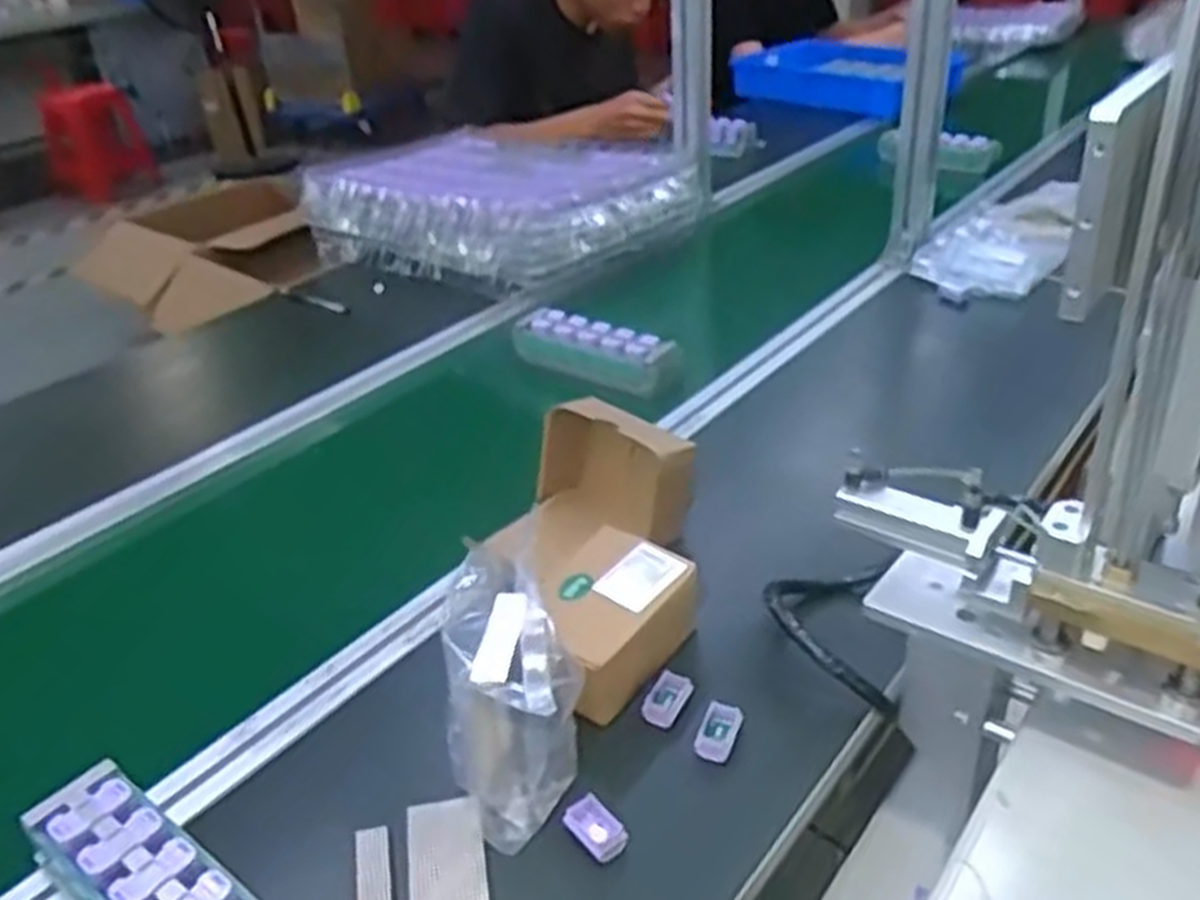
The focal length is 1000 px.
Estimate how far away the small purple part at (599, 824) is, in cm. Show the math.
Edges: (572, 803), (619, 855)
Real size ≈ 4.1 cm
Size in pixels = √((619 - 572)² + (855 - 803)²) = 70 px
Distance from the camera = focal length × real size / size in pixels = 1000 × 4.1 / 70 = 58.6 cm
